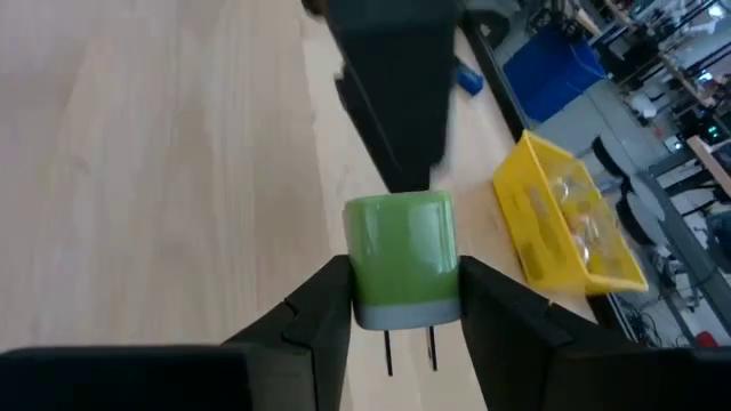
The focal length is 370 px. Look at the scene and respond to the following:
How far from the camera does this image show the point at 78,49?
0.200 m

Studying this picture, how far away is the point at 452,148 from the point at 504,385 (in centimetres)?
32.3

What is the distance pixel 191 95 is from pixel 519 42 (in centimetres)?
302.0

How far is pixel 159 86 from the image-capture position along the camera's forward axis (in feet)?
0.716

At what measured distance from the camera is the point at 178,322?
6.47 inches

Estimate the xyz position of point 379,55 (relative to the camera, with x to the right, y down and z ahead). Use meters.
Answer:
(0.003, -0.037, 0.091)

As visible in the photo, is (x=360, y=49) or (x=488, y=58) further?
(x=488, y=58)

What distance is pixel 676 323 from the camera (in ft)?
7.291

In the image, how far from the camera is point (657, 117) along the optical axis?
4098 mm

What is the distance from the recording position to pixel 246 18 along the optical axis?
294 millimetres

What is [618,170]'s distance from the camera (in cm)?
32.6

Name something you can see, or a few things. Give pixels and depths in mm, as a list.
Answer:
- green charger (399,257): 97 mm

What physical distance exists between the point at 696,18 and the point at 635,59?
1.961ft

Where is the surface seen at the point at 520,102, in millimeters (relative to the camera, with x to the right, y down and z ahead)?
(1103, -751, 2692)

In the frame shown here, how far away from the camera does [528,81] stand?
2.644m

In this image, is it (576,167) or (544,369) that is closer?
(544,369)

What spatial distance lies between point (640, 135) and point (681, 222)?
255.4 centimetres

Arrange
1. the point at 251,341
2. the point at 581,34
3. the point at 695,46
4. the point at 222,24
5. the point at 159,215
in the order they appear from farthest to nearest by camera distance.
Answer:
the point at 695,46 > the point at 581,34 > the point at 222,24 > the point at 159,215 > the point at 251,341
